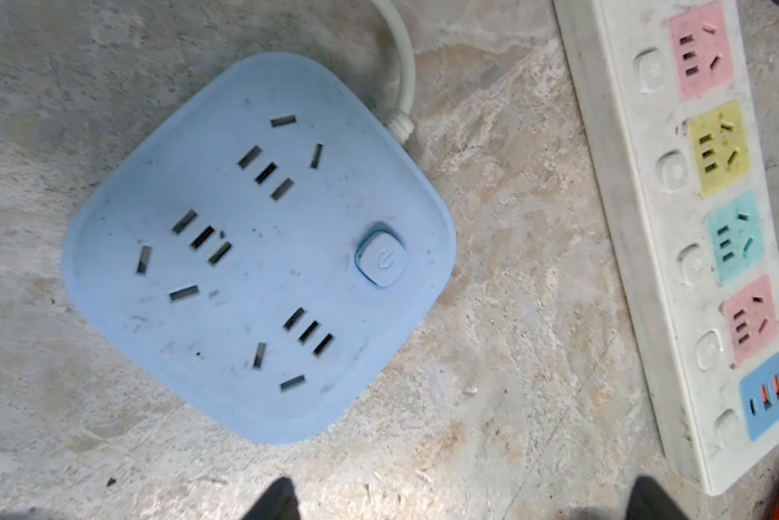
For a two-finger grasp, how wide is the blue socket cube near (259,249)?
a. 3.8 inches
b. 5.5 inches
a
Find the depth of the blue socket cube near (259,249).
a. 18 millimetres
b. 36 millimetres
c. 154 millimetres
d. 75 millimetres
c
